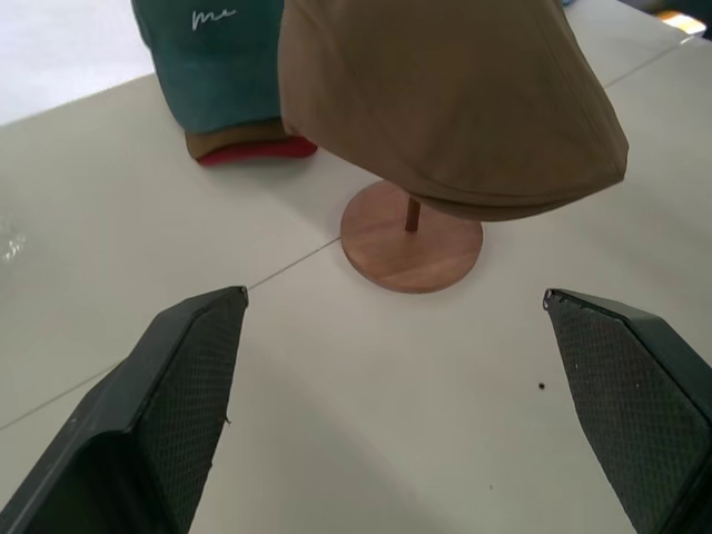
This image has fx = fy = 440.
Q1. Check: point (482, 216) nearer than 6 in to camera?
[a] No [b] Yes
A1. [a]

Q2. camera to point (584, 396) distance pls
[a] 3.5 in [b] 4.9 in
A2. [a]

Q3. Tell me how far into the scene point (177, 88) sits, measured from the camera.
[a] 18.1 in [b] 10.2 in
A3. [a]

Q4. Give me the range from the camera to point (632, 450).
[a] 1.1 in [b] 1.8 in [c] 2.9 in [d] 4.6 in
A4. [c]

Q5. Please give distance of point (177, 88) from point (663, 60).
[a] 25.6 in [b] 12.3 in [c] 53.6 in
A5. [a]

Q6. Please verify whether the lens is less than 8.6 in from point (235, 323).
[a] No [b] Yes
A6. [b]

